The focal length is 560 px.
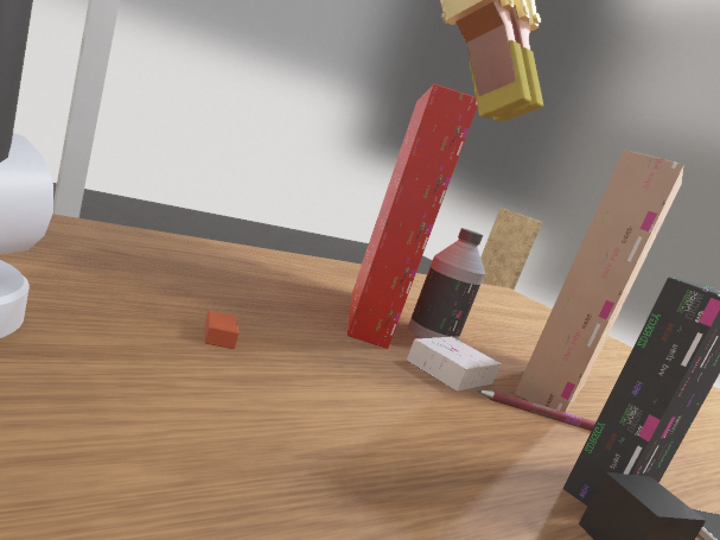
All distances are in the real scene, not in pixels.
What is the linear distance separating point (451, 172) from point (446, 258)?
0.488ft

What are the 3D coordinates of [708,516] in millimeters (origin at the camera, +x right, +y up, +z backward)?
(293, -209, -487)

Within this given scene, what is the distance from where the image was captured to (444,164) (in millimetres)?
617

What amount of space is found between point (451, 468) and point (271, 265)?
50.5 cm

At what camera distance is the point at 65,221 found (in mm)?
732

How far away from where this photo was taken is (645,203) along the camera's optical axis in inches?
23.18

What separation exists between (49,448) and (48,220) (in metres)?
0.190

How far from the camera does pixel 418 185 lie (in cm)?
62.2

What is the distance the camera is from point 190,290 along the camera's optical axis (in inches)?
24.84

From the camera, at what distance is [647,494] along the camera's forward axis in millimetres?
395

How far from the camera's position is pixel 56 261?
577 millimetres

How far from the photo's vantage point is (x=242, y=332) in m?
0.559

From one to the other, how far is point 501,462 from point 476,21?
351mm

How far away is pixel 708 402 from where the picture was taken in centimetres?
92.7

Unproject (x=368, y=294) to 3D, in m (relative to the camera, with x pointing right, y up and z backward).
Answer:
(0.009, -0.029, -0.647)

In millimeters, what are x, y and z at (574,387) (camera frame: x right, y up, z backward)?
(231, -128, -622)
